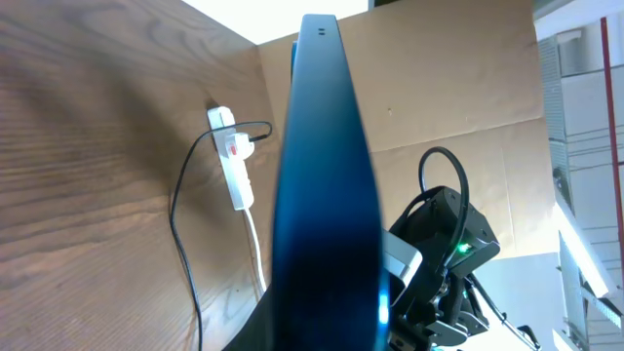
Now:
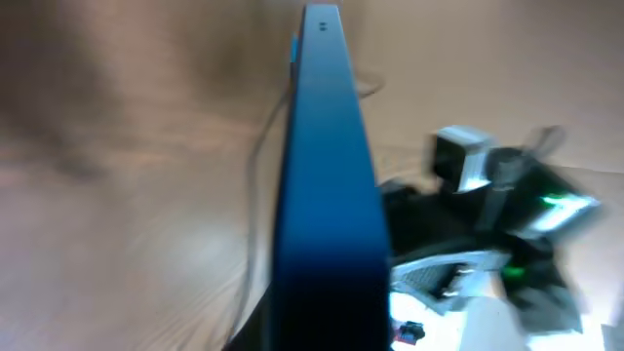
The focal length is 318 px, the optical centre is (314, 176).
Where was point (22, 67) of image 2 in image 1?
out of view
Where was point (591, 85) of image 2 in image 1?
[466, 62]
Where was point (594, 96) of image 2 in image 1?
[472, 70]
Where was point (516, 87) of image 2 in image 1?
[410, 80]
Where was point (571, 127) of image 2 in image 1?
[465, 99]
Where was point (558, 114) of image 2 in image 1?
[451, 92]
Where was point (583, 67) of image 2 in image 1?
[455, 50]
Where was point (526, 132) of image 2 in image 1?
[433, 114]
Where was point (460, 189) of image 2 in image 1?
hidden
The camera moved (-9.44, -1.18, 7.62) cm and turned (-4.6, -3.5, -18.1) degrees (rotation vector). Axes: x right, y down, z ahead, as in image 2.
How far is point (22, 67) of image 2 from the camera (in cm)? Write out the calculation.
Match in image 1: out of view, so can't triangulate
Depth ≈ 15.1 cm
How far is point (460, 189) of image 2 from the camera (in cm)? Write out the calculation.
Match in image 1: hidden, so can't triangulate
Depth ≈ 24.4 cm
